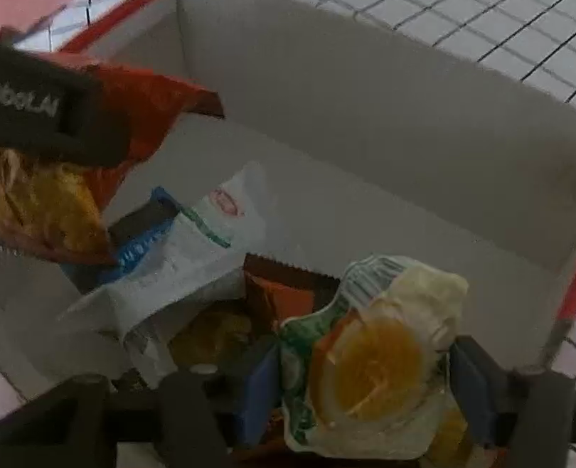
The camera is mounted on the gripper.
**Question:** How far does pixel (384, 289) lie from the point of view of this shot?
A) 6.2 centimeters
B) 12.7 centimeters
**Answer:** B)

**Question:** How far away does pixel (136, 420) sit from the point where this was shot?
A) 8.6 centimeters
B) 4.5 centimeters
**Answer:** A)

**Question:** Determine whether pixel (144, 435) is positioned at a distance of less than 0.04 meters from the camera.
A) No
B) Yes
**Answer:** A)

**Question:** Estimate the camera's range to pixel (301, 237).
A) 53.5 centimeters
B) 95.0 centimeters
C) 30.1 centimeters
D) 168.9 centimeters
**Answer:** C)

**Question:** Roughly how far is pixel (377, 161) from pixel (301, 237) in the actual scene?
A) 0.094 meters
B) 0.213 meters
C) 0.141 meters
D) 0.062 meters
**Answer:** D)

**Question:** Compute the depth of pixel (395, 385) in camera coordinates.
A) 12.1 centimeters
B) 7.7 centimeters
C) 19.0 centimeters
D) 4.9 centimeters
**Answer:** A)

